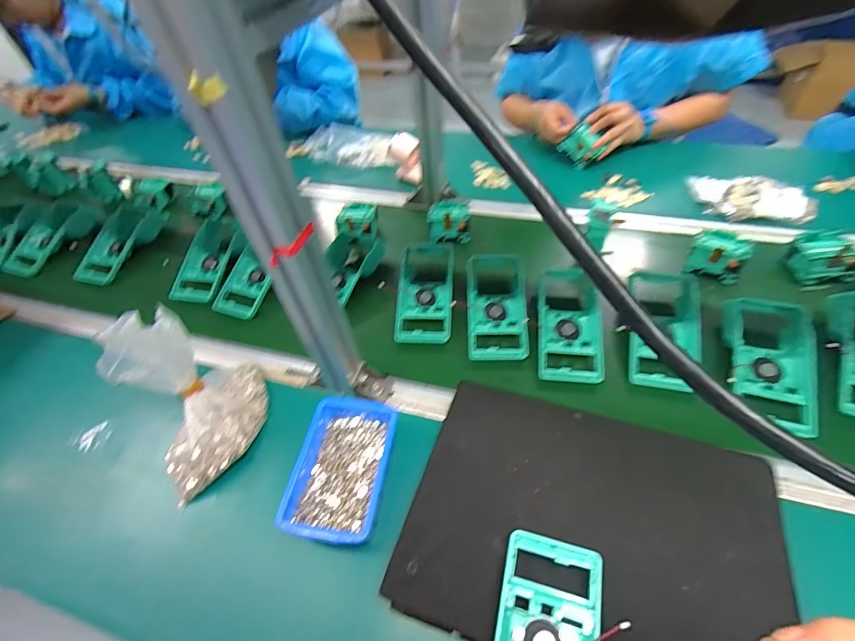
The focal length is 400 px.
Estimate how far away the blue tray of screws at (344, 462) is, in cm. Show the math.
Edges: (355, 398), (319, 542)
Actual size ~ 17.0 cm
Size in the image = sqrt((355 - 319)**2 + (542 - 398)**2) = 148 px
Depth = focal length * actual size / size in the image = 400 * 17.0 / 148 = 45.9 cm
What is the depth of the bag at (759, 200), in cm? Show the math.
Edges: (691, 196), (817, 202)
Actual size ~ 22.7 cm
Size in the image = sqrt((817 - 691)**2 + (202 - 196)**2) = 126 px
Depth = focal length * actual size / size in the image = 400 * 22.7 / 126 = 72.1 cm
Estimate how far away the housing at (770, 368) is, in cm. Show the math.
Edges: (792, 303), (792, 433)
Actual size ~ 16.5 cm
Size in the image = 433 - 303 = 130 px
Depth = focal length * actual size / size in the image = 400 * 16.5 / 130 = 50.8 cm
